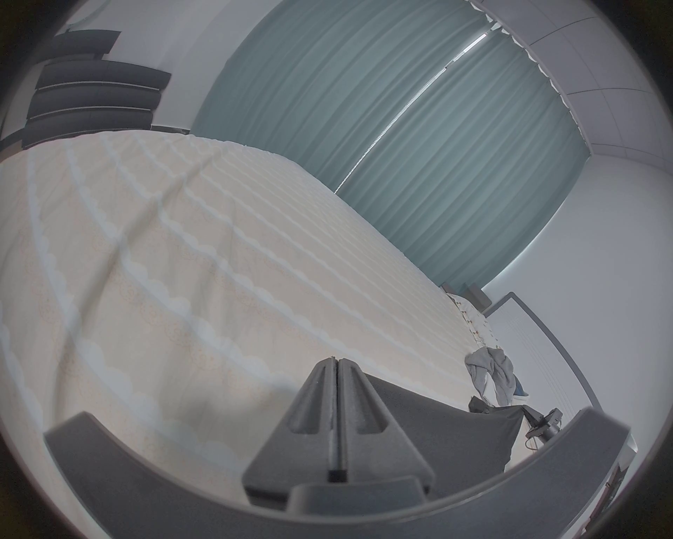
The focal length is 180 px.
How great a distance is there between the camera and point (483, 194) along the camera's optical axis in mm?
1160

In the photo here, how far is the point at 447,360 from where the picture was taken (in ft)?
1.39

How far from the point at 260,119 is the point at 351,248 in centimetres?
156.3

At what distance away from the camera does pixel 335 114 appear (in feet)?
3.72

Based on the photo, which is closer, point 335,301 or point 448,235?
point 335,301

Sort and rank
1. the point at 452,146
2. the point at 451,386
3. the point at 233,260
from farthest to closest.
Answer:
the point at 452,146, the point at 451,386, the point at 233,260

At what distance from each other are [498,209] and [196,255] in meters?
1.89

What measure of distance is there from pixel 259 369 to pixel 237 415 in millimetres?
44

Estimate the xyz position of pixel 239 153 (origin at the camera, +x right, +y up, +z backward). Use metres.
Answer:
(-0.319, 0.390, -0.505)

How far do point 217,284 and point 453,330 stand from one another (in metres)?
0.86

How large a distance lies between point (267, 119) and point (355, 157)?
0.82 metres

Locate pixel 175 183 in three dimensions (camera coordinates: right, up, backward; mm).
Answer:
(-245, 132, -208)

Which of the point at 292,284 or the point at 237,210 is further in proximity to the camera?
the point at 237,210

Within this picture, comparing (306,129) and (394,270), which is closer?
(394,270)

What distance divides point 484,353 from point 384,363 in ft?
1.81

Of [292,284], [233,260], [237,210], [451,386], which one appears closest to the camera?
[233,260]

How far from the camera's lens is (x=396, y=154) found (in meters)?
1.20

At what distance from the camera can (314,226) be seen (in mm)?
455

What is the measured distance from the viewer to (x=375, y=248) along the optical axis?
2.399 ft

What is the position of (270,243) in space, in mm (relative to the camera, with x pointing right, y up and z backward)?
(-105, 43, -284)

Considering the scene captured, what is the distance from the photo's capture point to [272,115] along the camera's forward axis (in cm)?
119.0

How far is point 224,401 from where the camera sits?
0.10 m

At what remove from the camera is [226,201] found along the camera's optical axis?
277 millimetres
